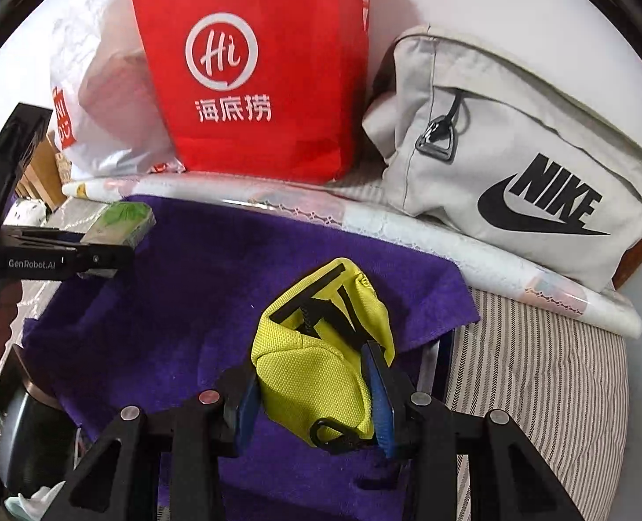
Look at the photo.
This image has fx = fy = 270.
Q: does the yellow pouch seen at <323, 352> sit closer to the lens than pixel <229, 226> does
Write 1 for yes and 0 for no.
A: 1
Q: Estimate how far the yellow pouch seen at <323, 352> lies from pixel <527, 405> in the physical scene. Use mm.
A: About 185 millimeters
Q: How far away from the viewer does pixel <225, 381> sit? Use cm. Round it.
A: About 8 centimeters
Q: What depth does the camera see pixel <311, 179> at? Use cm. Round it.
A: About 28 centimeters
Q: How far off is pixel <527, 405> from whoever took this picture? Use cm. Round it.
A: About 14 centimeters
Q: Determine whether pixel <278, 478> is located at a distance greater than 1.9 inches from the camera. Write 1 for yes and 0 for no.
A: 1
